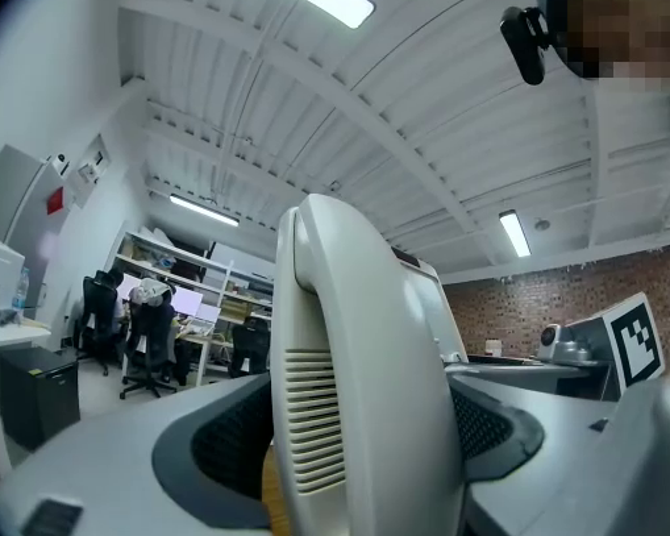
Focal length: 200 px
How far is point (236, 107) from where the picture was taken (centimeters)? 155.0 cm
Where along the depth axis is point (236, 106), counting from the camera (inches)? 60.2 in
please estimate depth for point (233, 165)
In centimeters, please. 219.1 cm
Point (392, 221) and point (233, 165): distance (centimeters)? 229.9 cm
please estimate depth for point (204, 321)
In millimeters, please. 2333 mm
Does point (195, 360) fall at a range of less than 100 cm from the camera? no
